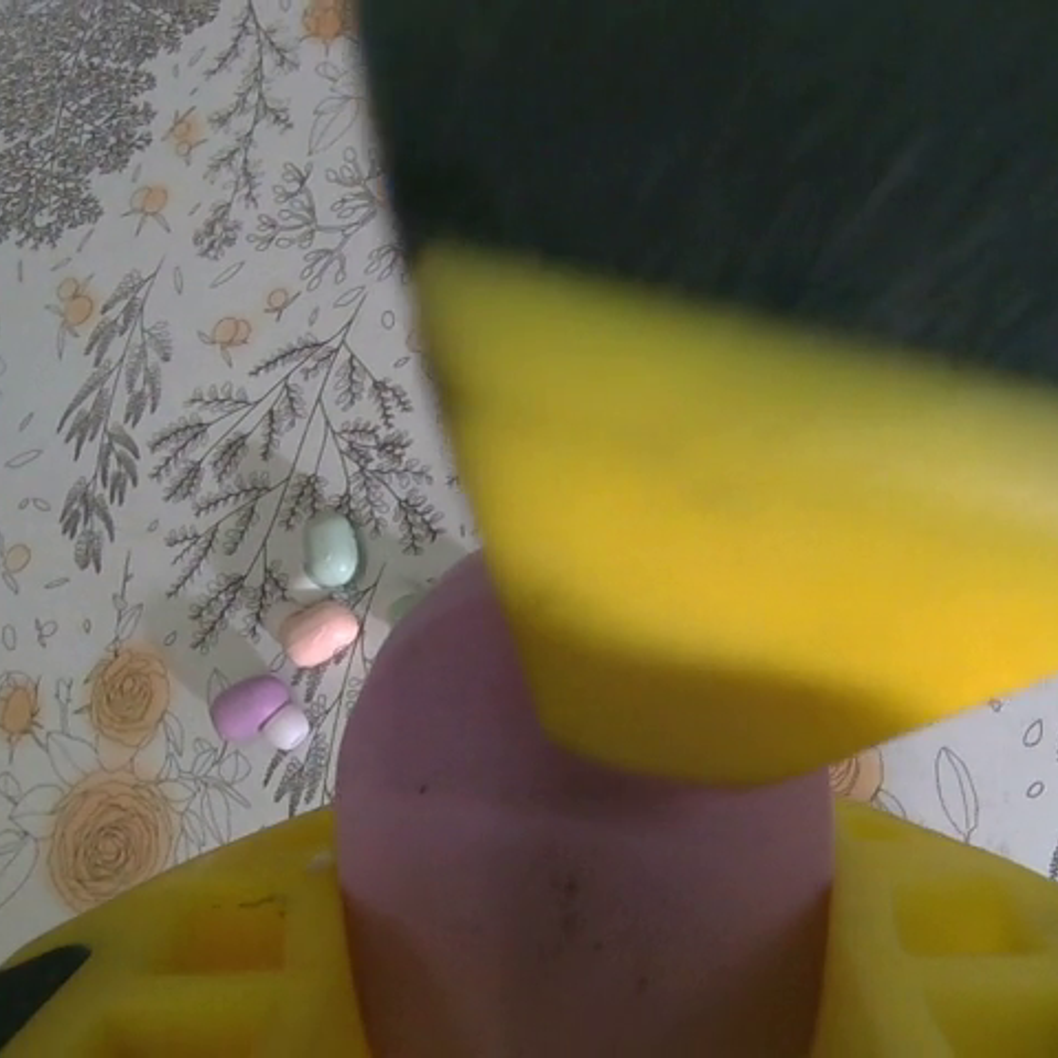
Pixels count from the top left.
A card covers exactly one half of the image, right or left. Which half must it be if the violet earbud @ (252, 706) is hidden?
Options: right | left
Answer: left
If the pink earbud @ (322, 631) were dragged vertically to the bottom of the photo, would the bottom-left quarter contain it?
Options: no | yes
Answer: yes
